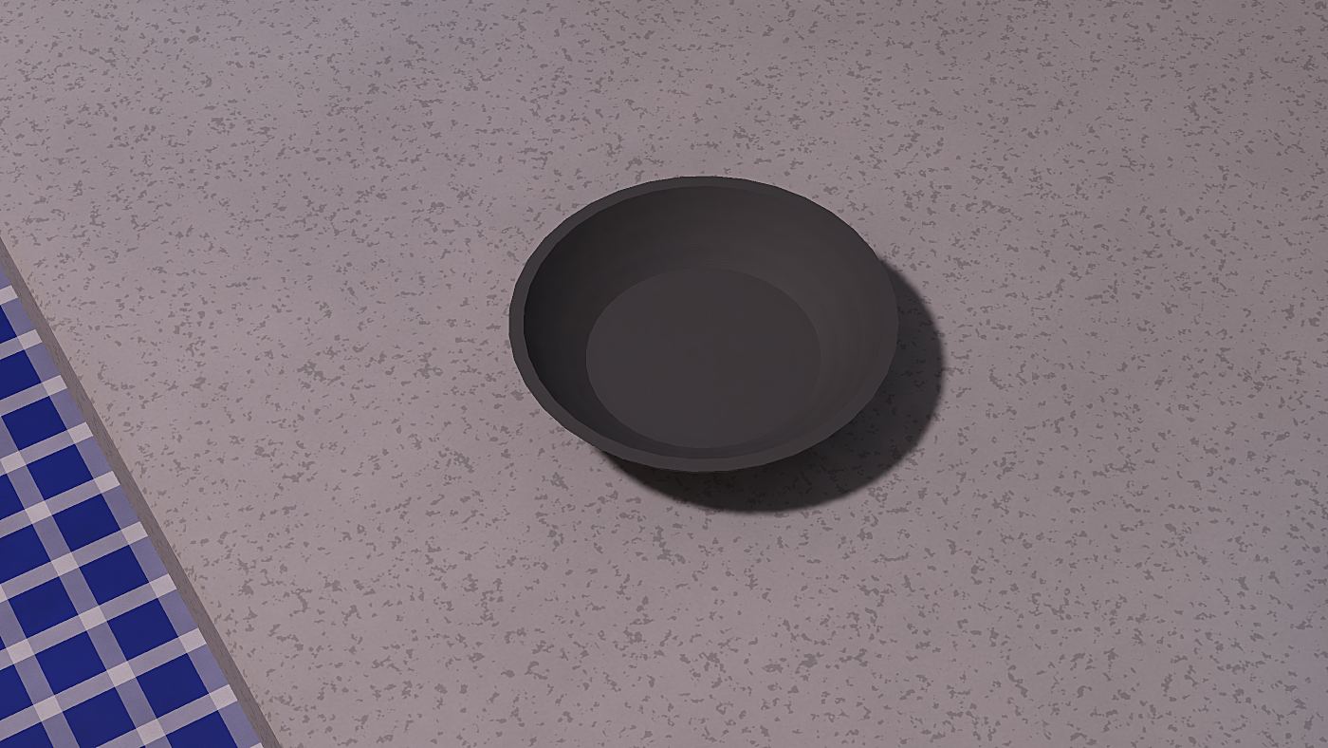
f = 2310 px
What is the distance between point (x=1064, y=94) and point (x=654, y=235), measured point to point in metres? Just the number. 0.11
Depth estimate for point (x=525, y=351), please. Report lengths in metres. Just the number. 0.46
how far between point (x=709, y=266) and point (x=867, y=344)
Report lengths in metres. Just the number. 0.04
What depth does the camera see the bowl at (x=703, y=324) at in metres? Just the number. 0.48
Give the depth of point (x=709, y=266) relative to the camera. Report lengths in metres. Just the number. 0.49
Distance of point (x=525, y=351) relative to the bowl at (x=703, y=324) in metres? Just the number. 0.04
What depth would a depth sensor at the camera report for point (x=1299, y=35) in metres? Just the number. 0.54
